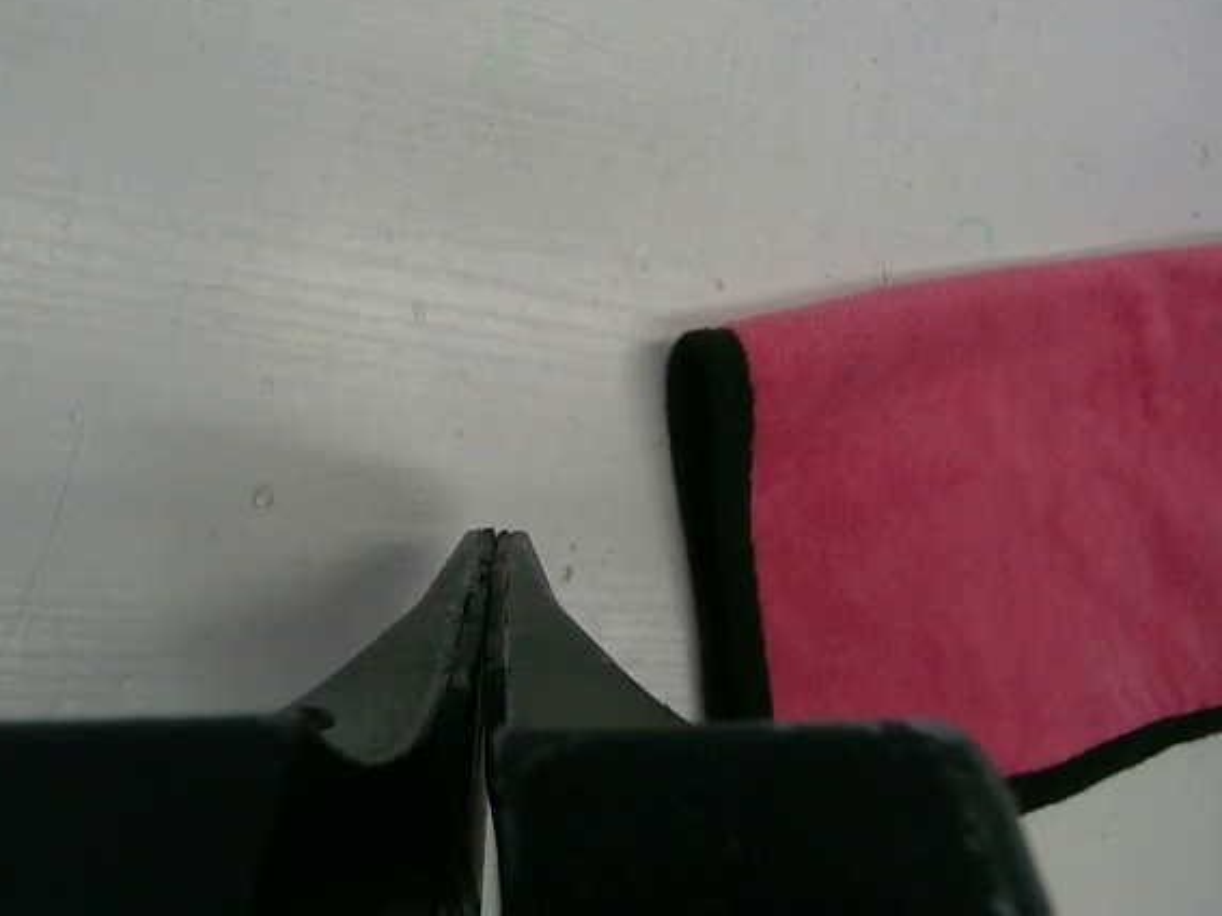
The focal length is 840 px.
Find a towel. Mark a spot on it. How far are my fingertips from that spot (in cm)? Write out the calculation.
Where the fingertips would meet: pixel (499, 545), depth ~ 14.8 cm
Towel: pixel (951, 483), depth ~ 20.9 cm
Forward = object depth - fingertip depth = 20.9 - 14.8 = 6.1 cm
Right of the fingertips ~ 10.9 cm
Down from the fingertips ~ -0.5 cm
Distance = sqrt(forward**2 + right**2 + down**2) = sqrt(6.1**2 + 10.9**2 + (-0.5)**2) = 12.5 cm
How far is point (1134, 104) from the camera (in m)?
0.258
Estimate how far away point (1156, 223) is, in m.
0.259
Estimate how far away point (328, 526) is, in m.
0.162
